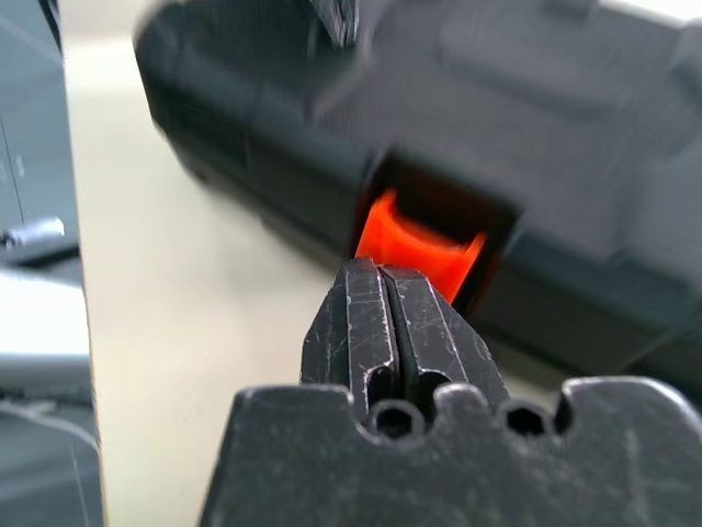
The spot at pixel (224, 180) lies at roughly 14.6 centimetres from the camera.
The orange latch located at (414, 239) lies at a distance from the spot at pixel (320, 371) of about 4.9 centimetres.
Along the camera's viewing axis, the orange latch located at (414, 239) is 10.2 centimetres out.
